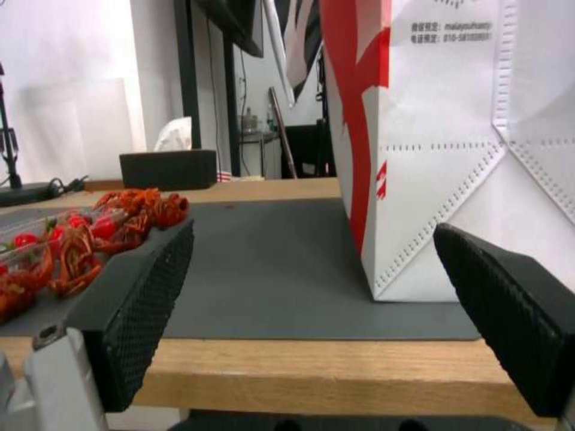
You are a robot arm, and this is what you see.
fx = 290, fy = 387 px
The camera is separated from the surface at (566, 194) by 22 centimeters.
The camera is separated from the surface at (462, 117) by 22 centimeters.
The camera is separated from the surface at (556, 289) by 8 centimeters.
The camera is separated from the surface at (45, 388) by 6 centimeters.
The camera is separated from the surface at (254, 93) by 276 centimeters.
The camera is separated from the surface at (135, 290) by 8 centimeters.
